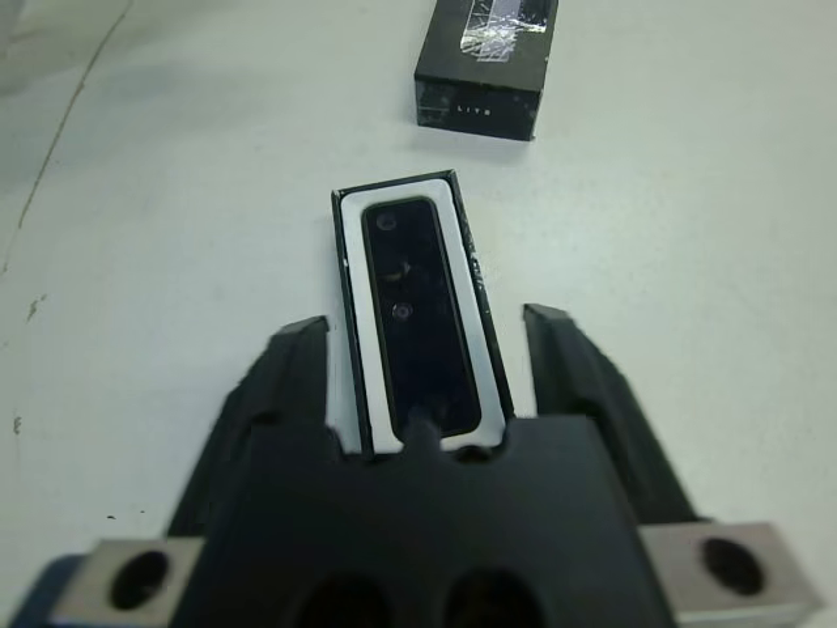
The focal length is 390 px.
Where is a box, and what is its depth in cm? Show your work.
Location: (480, 71)
Edge pixels: (421, 53), (546, 71)
Span in pixels = sqrt((546 - 421)^2 + (71 - 53)^2) = 126 px
True span ≈ 5.2 cm
Depth = focal length * true span / span in pixels = 390 * 5.2 / 126 = 16.1 cm
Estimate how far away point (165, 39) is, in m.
0.206
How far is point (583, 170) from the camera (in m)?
0.172
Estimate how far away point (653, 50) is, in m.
0.192
